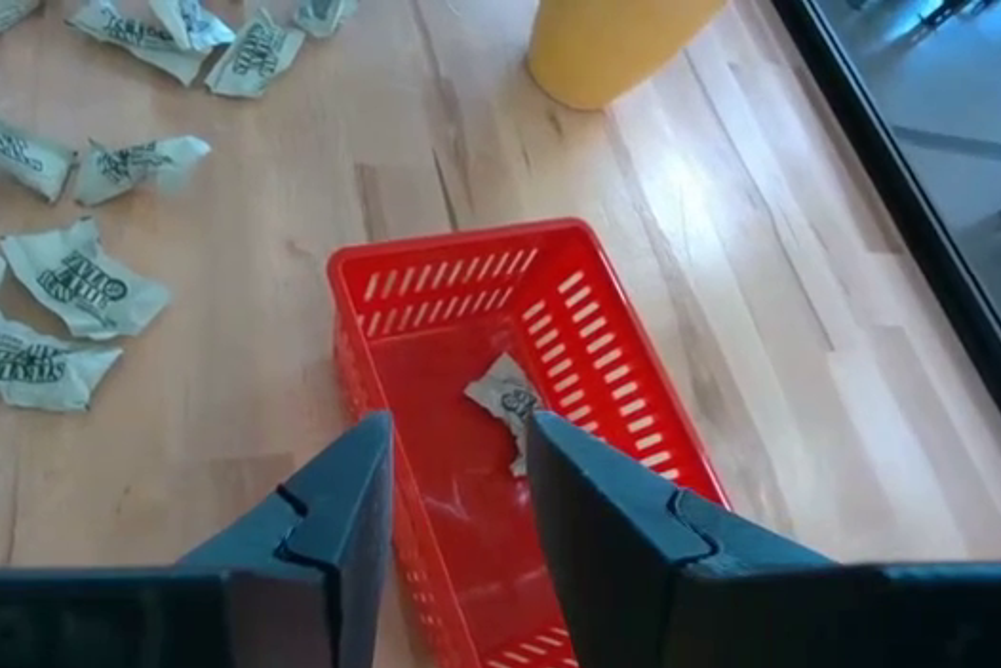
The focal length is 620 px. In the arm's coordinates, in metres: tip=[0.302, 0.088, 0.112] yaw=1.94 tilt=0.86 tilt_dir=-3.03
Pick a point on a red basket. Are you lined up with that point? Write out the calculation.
Red basket: at (459, 297)
Spot straight below the gripper: (344, 547)
Gap right in the picture ~ 0.038 m
Gap up in the picture ~ 0.096 m
Picture right, in the arm's axes = (cos(yaw), sin(yaw)) = (cos(1.94), sin(1.94)) = (-0.361, 0.933)
Picture up, in the arm's axes = (-sin(yaw), cos(yaw)) = (-0.933, -0.361)
Move = gap right * picture right + gap up * picture up = 0.038 * (-0.361, 0.933) + 0.096 * (-0.933, -0.361) = (-0.103, 0.001) m
Target = tip + move = (0.302, 0.088) + (-0.103, 0.001) = (0.199, 0.089) m
Length of the move = sqrt((-0.103)**2 + 0.001**2) = 0.103 m
Lined up (within 0.02 m)? 0.103 >= 0.02, so no
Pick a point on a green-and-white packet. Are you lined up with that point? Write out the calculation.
Green-and-white packet: at (259, 56)
Spot straight below the gripper: (344, 547)
Gap right in the picture ~ -0.055 m
Gap up in the picture ~ 0.218 m
Picture right, in the arm's axes = (cos(yaw), sin(yaw)) = (cos(1.94), sin(1.94)) = (-0.361, 0.933)
Picture up, in the arm's axes = (-sin(yaw), cos(yaw)) = (-0.933, -0.361)
Move = gap right * picture right + gap up * picture up = -0.055 * (-0.361, 0.933) + 0.218 * (-0.933, -0.361) = (-0.184, -0.130) m
Target = tip + move = (0.302, 0.088) + (-0.184, -0.130) = (0.118, -0.042) m
Length of the move = sqrt((-0.184)**2 + (-0.130)**2) = 0.225 m
Lined up (within 0.02 m)? 0.225 >= 0.02, so no
